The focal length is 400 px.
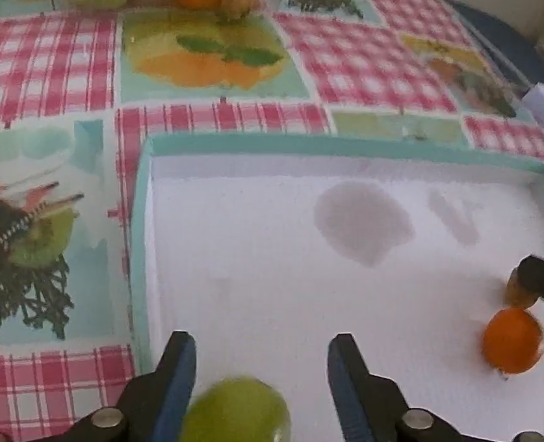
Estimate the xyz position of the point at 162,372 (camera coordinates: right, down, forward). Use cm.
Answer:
(-2.7, 3.7, 9.0)

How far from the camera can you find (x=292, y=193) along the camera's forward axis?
20.5 cm

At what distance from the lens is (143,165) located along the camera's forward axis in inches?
6.26

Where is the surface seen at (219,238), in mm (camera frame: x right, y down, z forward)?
(-24, 8, 183)

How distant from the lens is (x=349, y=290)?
187mm

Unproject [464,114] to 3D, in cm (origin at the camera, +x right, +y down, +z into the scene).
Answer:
(15.2, -8.5, 28.3)

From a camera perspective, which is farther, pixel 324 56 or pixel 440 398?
pixel 324 56

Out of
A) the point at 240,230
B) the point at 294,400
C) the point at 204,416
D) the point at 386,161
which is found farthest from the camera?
the point at 386,161

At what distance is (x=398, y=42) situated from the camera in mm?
330

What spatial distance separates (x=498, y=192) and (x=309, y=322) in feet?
0.596

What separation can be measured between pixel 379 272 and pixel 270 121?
0.102 m

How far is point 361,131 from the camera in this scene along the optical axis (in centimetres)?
23.8

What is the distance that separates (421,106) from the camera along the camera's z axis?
27.0 cm

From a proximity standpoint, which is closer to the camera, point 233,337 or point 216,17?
point 233,337

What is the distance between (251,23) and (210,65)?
70 mm

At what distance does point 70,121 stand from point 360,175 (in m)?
0.163

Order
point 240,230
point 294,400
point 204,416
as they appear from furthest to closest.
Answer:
point 240,230
point 294,400
point 204,416

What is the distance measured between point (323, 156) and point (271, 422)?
133 millimetres

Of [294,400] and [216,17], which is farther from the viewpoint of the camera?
[216,17]

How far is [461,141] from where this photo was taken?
26.6 cm

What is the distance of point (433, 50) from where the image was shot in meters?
0.344

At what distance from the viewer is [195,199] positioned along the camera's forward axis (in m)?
0.188

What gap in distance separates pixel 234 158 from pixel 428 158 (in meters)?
0.116
